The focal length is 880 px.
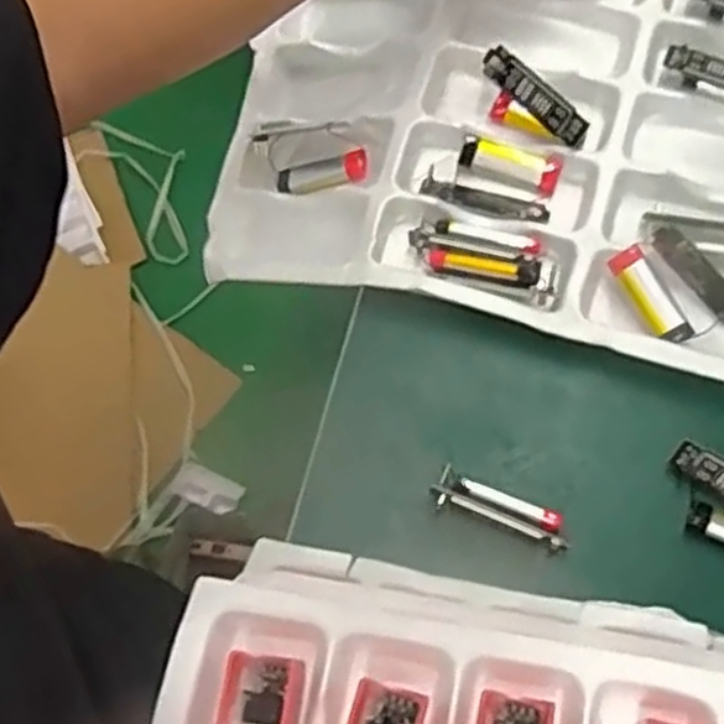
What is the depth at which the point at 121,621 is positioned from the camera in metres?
0.455

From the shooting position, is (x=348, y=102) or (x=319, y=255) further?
(x=348, y=102)

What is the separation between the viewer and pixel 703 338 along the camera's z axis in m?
0.437

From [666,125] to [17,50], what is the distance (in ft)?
1.103

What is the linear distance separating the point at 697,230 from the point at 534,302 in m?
0.095

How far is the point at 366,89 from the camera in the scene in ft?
1.734

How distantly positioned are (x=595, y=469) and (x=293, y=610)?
172 mm

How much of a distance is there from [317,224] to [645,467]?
8.59 inches

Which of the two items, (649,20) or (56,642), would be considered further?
(649,20)

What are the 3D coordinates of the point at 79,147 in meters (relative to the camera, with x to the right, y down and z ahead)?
(-0.440, -0.332, 1.426)

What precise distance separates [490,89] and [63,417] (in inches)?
38.10

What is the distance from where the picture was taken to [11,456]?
1.283 m

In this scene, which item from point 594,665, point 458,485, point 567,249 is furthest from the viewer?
point 567,249

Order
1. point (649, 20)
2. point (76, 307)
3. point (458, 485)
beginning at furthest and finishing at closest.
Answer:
point (76, 307) → point (649, 20) → point (458, 485)

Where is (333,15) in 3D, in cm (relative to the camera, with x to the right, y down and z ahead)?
(-1.7, -21.3, 55.9)

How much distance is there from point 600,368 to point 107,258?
1054 millimetres

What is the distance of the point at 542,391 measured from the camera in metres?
0.449

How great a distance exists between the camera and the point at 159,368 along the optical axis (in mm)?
1307

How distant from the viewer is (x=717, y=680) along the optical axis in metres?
0.321

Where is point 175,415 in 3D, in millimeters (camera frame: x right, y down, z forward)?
(-273, 80, 1306)

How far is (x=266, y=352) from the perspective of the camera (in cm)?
129.8

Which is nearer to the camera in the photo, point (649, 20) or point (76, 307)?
point (649, 20)

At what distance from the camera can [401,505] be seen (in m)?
0.431
